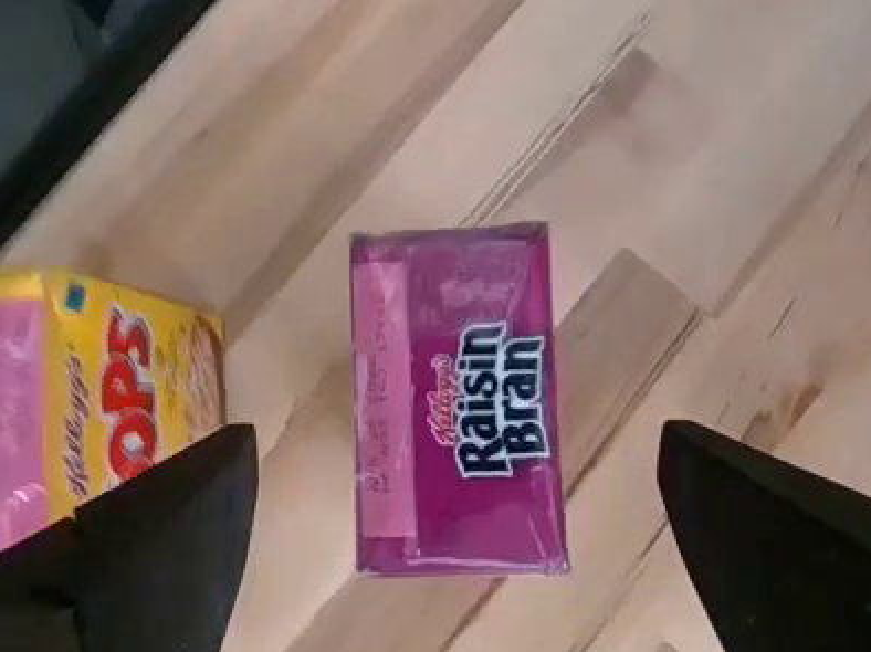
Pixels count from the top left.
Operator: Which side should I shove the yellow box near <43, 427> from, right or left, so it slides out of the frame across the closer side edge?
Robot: right
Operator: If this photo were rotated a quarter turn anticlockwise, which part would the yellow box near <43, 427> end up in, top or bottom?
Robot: bottom
